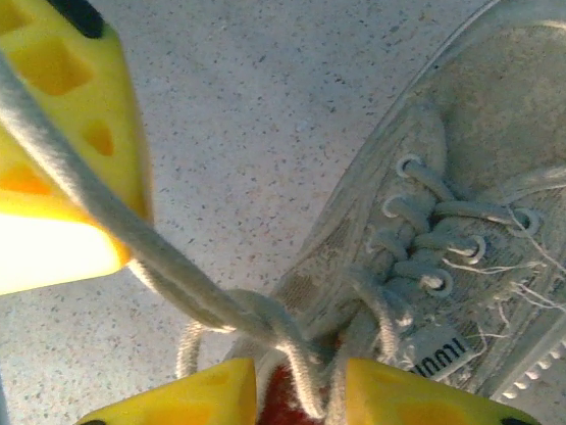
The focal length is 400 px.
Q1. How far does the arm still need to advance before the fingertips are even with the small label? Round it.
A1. ~0.02 meters

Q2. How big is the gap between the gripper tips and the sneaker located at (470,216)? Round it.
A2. ~0.07 meters

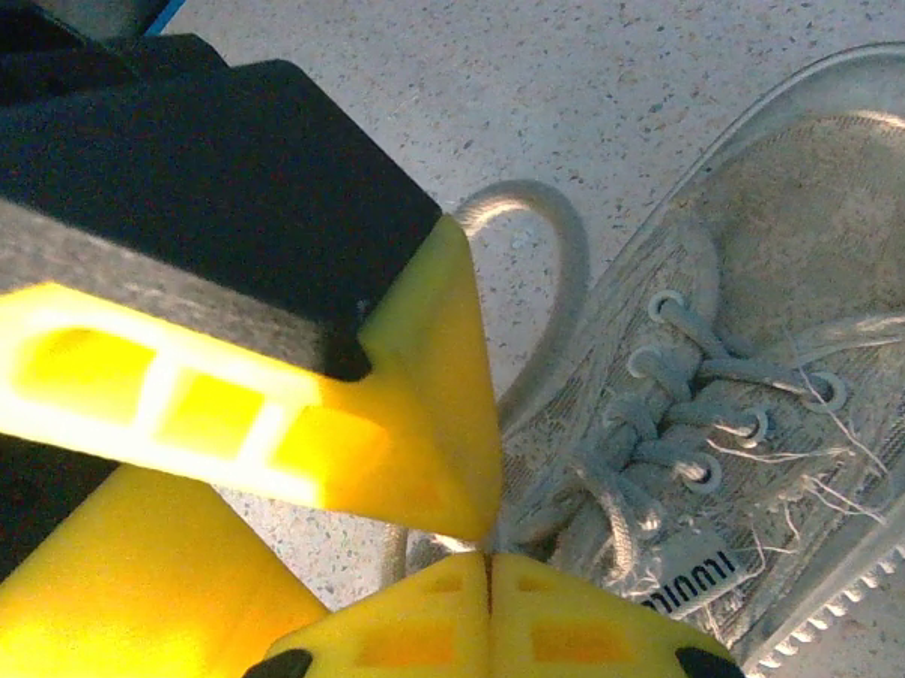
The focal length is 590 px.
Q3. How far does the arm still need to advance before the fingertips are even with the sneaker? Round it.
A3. ~0.03 meters

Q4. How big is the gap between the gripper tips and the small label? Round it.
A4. ~0.05 meters

